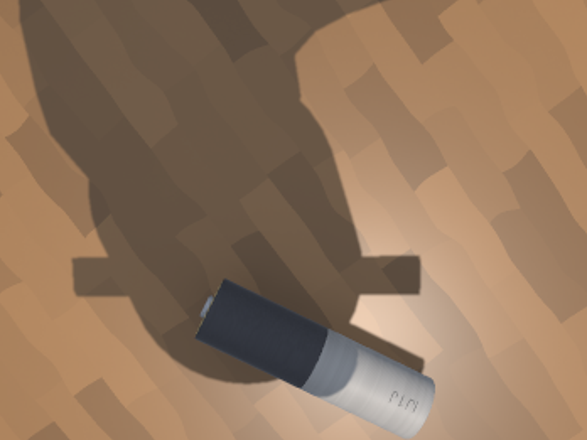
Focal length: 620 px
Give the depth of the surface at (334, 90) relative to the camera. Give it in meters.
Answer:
0.171 meters
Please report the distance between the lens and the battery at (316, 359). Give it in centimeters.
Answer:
16.1 centimeters
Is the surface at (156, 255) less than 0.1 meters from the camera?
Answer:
No
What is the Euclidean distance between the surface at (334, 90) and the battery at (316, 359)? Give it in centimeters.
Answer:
7.3 centimeters
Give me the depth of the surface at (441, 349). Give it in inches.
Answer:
7.0 inches
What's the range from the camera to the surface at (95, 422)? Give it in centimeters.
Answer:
18.2 centimeters
